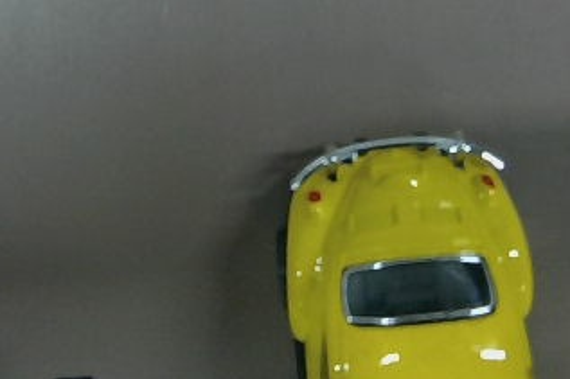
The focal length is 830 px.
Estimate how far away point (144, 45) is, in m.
0.174
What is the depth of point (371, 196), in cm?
15.5
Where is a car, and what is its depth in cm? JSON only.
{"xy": [407, 268], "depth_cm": 14.8}
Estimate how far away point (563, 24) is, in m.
0.172
